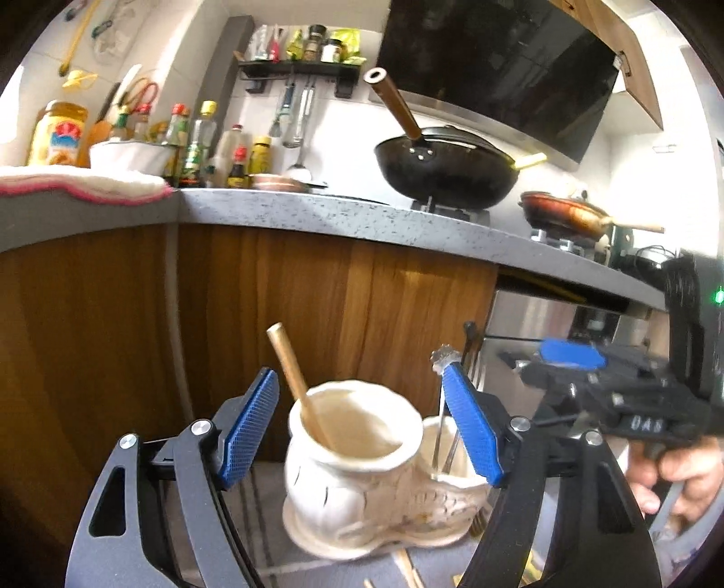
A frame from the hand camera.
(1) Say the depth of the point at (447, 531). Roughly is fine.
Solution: 17 cm
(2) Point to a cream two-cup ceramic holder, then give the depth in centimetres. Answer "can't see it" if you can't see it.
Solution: (362, 480), 13 cm
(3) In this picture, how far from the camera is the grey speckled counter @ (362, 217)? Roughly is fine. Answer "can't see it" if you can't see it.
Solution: 31 cm
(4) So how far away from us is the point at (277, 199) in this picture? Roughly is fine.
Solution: 29 cm
